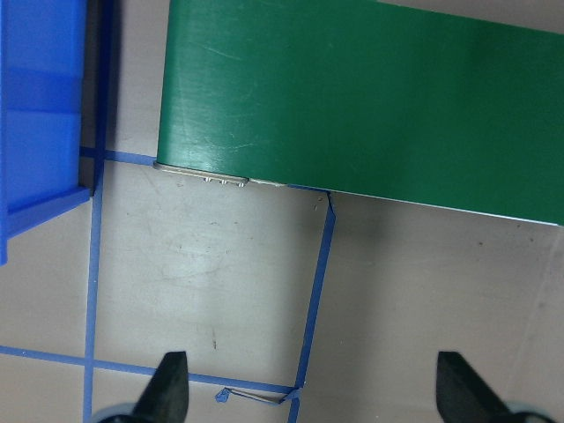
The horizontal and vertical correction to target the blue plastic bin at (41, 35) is 198 millimetres left and 177 millimetres up.
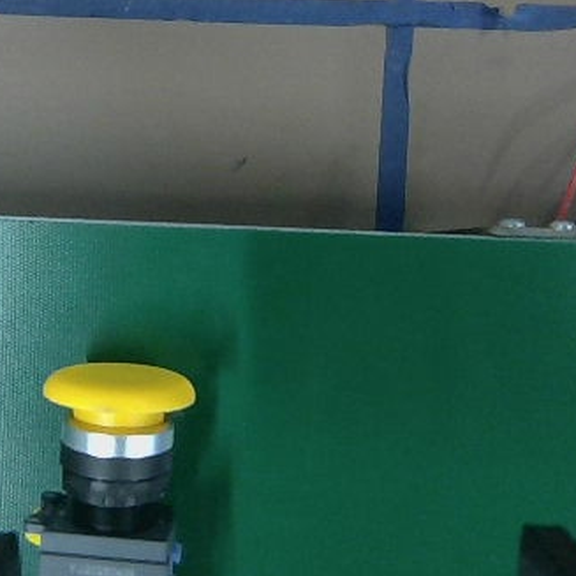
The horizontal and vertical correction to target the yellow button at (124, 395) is 33 millimetres left and 19 millimetres up.
